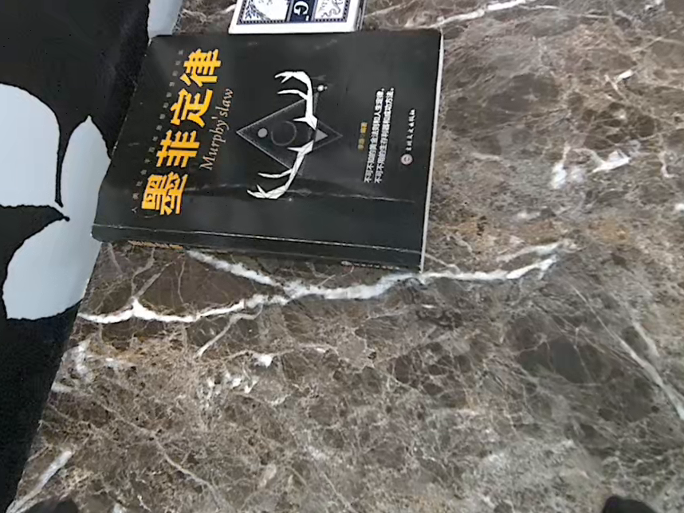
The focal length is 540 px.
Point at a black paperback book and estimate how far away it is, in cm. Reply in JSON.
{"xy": [272, 152], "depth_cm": 33.1}
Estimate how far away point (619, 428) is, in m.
0.25
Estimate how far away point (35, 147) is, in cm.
34.4
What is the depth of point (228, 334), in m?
0.31
